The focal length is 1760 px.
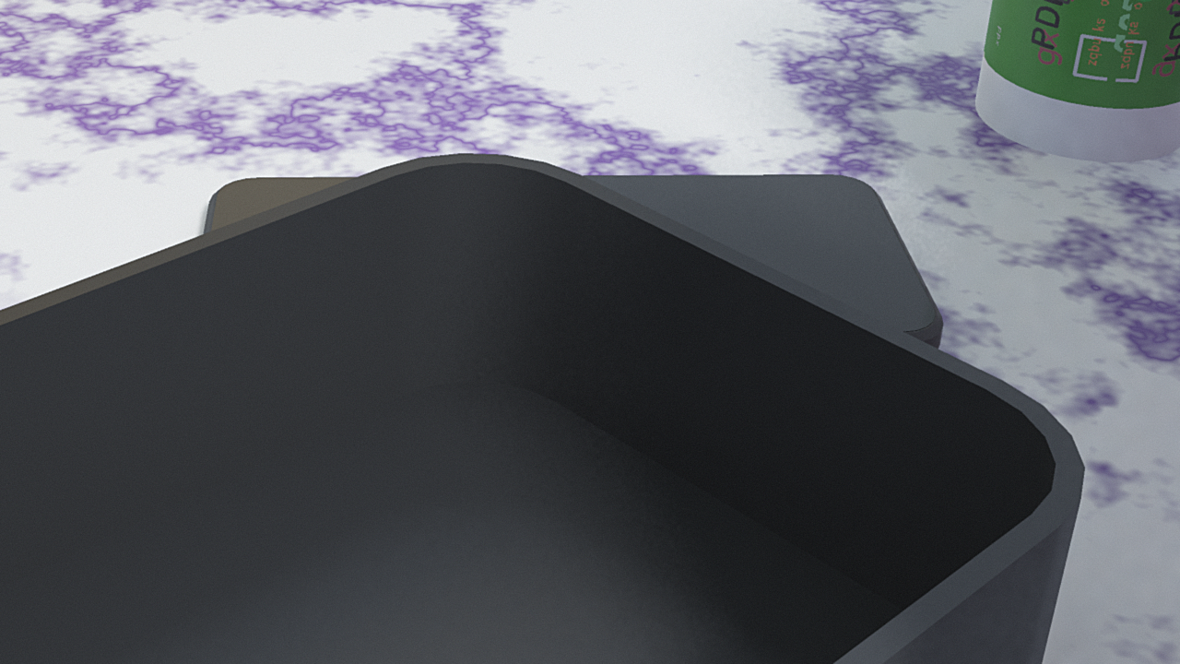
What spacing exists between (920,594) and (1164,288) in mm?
142

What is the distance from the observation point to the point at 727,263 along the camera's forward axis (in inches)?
11.63

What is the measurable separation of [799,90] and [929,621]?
28.3 centimetres

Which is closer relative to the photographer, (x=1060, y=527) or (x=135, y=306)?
(x=1060, y=527)

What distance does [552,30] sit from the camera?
1.681 feet

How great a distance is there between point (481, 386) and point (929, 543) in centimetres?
10.1

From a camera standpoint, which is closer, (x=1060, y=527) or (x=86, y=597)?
(x=1060, y=527)

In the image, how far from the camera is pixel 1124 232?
421 mm

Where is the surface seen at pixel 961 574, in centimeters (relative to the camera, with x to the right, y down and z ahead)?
(4.8, 3.1, 22.8)

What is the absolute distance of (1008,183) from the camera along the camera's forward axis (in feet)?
1.44

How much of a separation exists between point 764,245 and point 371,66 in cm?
14.7

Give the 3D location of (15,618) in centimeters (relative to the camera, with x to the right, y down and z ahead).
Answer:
(-9.2, 4.6, 28.3)

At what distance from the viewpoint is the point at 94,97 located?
18.11 inches

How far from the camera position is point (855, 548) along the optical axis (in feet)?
0.98

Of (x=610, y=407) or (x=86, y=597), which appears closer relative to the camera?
(x=86, y=597)

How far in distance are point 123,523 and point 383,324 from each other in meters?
0.06

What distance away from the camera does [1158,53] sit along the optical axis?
0.44 m

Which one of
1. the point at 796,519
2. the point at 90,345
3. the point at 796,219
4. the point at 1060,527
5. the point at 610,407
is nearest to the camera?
the point at 1060,527

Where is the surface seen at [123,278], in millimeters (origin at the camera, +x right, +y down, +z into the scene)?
(-75, -8, 282)

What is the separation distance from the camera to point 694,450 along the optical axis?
0.32 meters

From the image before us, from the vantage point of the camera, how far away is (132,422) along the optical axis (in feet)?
0.97

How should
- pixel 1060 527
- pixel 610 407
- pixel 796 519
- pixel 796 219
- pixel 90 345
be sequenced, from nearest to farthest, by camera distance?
pixel 1060 527
pixel 90 345
pixel 796 519
pixel 610 407
pixel 796 219

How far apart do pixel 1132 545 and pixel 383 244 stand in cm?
14.6
